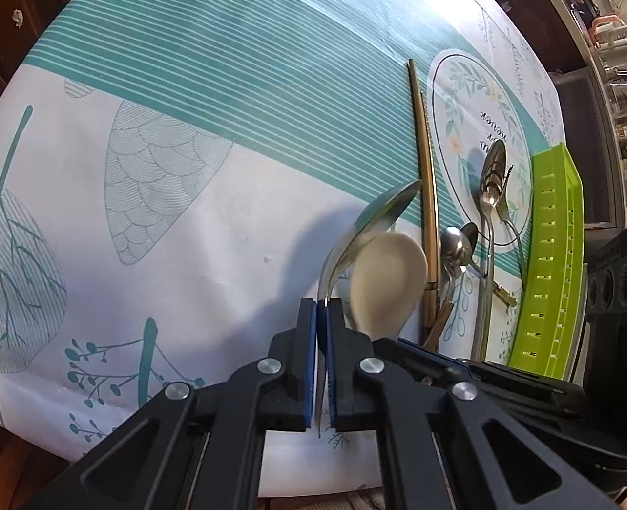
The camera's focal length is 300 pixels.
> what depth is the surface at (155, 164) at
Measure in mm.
113 millimeters
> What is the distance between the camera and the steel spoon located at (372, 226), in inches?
5.4 inches
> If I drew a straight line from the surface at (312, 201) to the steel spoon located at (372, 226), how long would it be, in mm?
33 millimeters
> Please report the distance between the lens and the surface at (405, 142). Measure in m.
0.179 meters
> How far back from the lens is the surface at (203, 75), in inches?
4.7 inches
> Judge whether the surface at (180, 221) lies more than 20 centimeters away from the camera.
No
